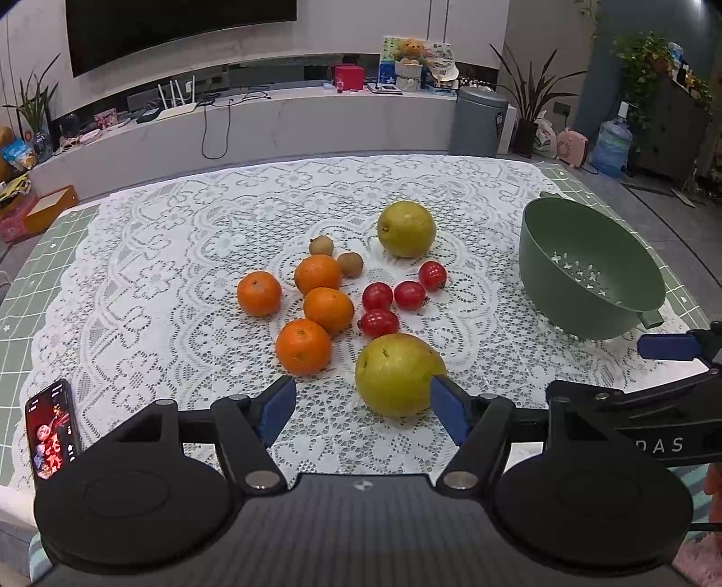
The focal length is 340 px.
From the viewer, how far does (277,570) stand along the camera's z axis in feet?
0.122

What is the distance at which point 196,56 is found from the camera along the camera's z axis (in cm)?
118.8

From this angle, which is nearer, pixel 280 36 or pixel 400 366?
pixel 400 366

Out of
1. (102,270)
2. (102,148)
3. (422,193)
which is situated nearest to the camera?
(102,270)

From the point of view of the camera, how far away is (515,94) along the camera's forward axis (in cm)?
157.4

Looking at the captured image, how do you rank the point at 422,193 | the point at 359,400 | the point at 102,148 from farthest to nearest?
the point at 102,148
the point at 422,193
the point at 359,400

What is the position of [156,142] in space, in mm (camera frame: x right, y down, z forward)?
(-976, -757, 1250)

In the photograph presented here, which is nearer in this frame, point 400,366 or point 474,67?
point 400,366

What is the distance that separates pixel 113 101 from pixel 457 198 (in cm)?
192.3

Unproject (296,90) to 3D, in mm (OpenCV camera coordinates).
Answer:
(-327, -1046, 1415)

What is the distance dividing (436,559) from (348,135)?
1685 mm

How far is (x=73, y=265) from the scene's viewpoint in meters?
0.365

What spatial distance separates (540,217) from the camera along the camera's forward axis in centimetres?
36.5

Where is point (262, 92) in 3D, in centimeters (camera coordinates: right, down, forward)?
(-49.9, -104.4, 140.1)

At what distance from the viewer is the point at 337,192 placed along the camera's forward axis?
1.602 feet

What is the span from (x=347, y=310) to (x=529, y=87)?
2.001 m

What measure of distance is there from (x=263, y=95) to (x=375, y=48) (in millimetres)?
634

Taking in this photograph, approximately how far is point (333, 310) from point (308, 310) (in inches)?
0.85

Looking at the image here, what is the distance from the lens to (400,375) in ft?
0.731

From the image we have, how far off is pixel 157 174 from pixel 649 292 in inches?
72.30

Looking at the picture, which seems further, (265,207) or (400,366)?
(265,207)

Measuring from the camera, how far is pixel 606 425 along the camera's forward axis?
69mm

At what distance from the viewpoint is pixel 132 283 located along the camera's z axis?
0.343 m
